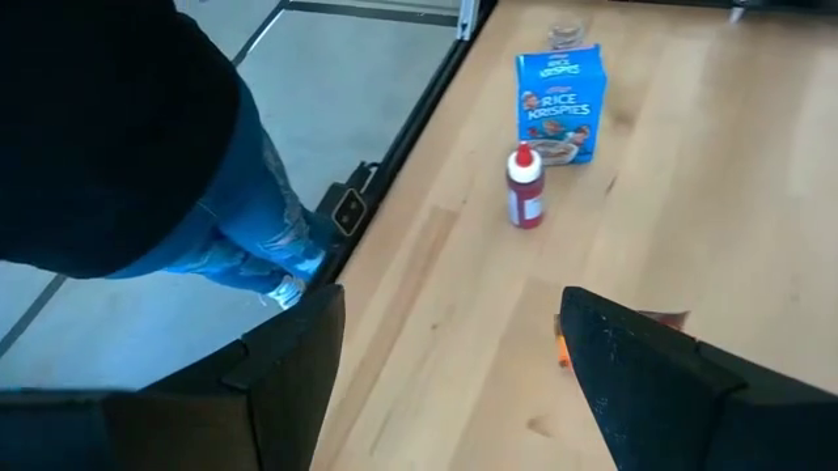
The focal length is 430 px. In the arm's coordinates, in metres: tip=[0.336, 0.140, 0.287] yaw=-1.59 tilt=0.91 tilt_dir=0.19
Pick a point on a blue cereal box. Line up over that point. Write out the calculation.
Blue cereal box: pixel (559, 73)
Spot straight below the gripper: (520, 424)
Gap right in the picture: about 0.072 m
Gap up in the picture: about 0.263 m
Picture right, in the arm's axes = (cos(yaw), sin(yaw)) = (cos(-1.59), sin(-1.59)) = (-0.019, -1.000)
Picture up, in the arm's axes = (-sin(yaw), cos(yaw)) = (1.000, -0.019)
Move = gap right * picture right + gap up * picture up = 0.072 * (-0.019, -1.000) + 0.263 * (1.000, -0.019) = (0.262, -0.077) m
Target = tip + move = (0.336, 0.140) + (0.262, -0.077) = (0.598, 0.063) m
Distance to move = sqrt(0.262^2 + (-0.077)^2) = 0.273 m
Lined up before moving (within 0.02 m)? 0.273 >= 0.02, so no
